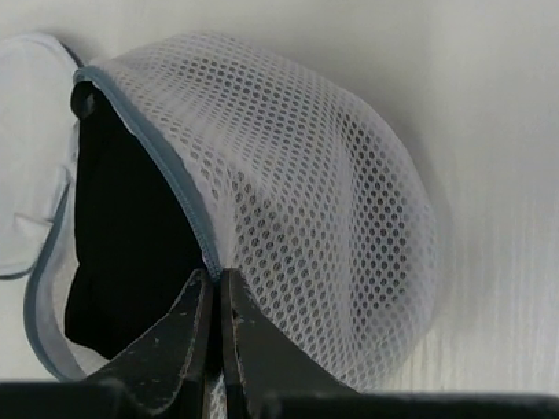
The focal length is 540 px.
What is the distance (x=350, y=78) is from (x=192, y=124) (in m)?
0.12

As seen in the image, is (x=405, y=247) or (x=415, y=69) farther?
(x=415, y=69)

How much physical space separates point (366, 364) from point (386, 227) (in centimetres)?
5.1

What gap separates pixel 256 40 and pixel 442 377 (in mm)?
188

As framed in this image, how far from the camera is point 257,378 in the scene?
7.7 centimetres

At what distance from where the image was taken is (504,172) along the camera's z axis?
0.776 feet

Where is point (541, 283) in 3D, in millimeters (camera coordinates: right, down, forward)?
(108, 31, 231)

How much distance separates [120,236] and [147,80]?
0.07 meters

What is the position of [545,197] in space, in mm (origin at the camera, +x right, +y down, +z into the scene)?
(109, -5, 230)

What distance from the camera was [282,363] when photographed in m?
0.09

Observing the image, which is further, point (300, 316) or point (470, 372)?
point (470, 372)

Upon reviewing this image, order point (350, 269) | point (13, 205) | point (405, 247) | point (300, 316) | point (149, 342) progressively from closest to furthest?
point (149, 342)
point (300, 316)
point (350, 269)
point (405, 247)
point (13, 205)

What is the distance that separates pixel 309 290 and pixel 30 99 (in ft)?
0.89

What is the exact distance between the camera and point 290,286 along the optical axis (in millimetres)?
163

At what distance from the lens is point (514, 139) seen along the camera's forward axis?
0.23m

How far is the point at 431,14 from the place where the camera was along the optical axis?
0.25 meters

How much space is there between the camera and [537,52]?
231 mm

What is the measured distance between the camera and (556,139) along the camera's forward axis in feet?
0.75

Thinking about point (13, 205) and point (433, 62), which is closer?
point (433, 62)

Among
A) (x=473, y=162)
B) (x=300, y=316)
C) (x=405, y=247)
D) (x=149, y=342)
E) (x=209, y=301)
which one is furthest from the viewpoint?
(x=473, y=162)

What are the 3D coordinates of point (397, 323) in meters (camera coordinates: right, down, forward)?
(0.045, 0.043, 0.210)

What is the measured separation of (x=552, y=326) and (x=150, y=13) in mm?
261

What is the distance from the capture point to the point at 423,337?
24.9 cm
